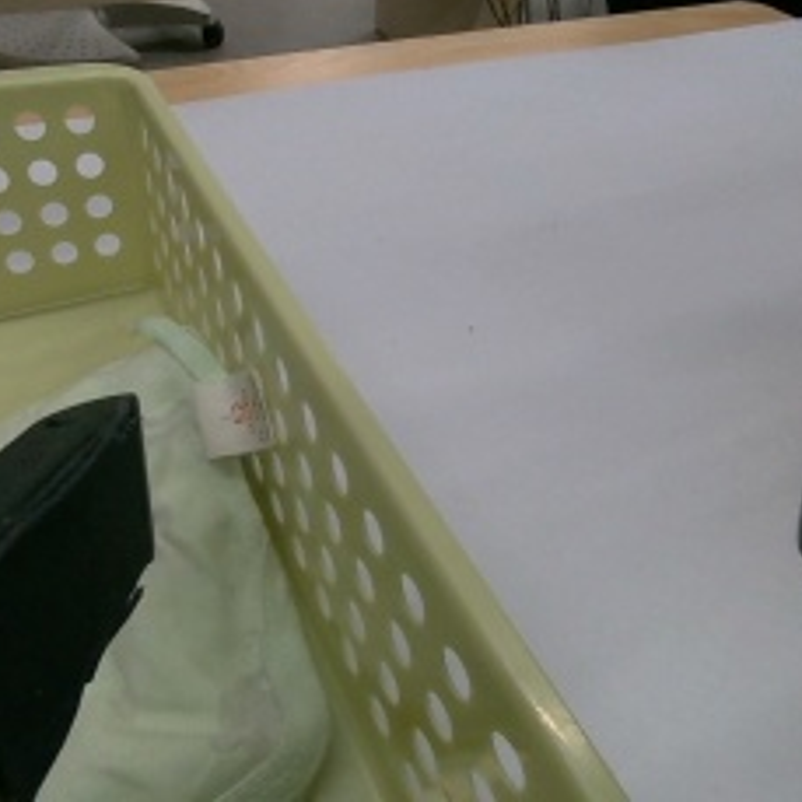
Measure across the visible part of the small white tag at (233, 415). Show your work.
Actual size ≈ 1.9 cm
Opposite edges: (225, 381), (243, 452)
Size in pixels = sqrt((243 - 225)^2 + (452 - 381)^2) = 73 px
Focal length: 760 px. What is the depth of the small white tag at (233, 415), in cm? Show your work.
Depth = focal length * actual size / size in pixels = 760 * 1.9 / 73 = 19.8 cm
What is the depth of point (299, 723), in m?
0.163
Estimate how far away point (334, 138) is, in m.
0.390
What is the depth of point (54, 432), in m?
0.082
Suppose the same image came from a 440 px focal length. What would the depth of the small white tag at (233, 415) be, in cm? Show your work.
Depth = focal length * actual size / size in pixels = 440 * 1.9 / 73 = 11.5 cm
